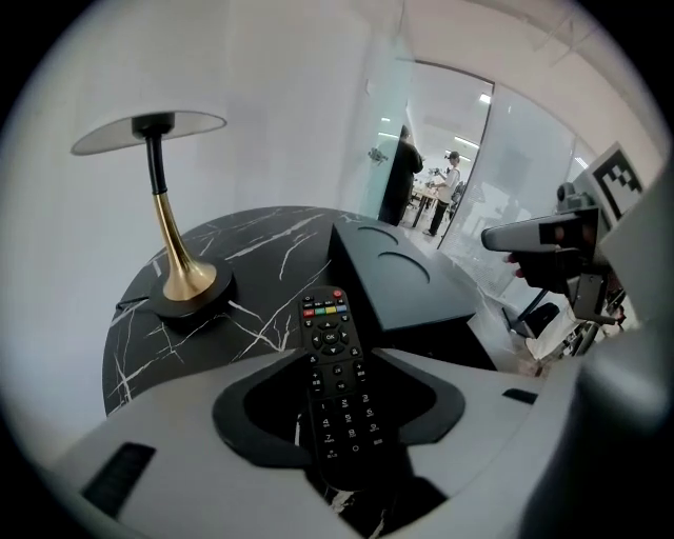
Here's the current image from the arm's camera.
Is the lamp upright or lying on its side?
Upright

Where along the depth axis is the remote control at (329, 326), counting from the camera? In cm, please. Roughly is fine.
11 cm

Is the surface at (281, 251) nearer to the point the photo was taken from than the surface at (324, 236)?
yes

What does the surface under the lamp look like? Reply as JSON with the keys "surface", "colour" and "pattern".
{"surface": "tabletop", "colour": "black", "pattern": "white marble-like veins"}

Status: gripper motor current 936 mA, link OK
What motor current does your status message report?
936 mA

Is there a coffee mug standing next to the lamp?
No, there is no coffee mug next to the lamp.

